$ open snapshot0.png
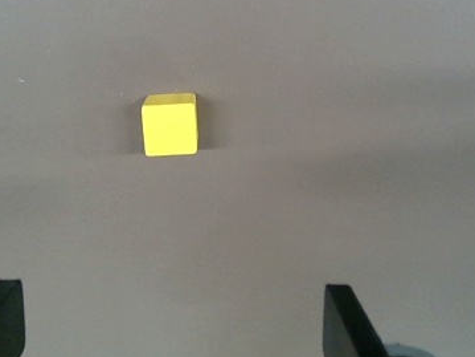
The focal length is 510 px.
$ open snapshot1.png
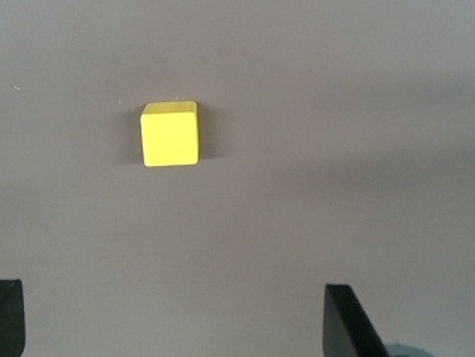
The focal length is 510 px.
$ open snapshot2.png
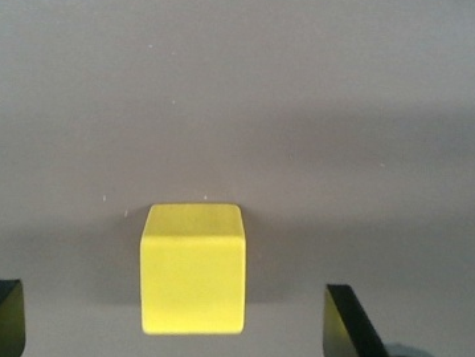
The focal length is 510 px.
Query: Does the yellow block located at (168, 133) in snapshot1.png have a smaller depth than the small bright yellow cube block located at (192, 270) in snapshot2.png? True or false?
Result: false
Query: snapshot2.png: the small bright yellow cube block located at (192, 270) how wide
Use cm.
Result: 5.0
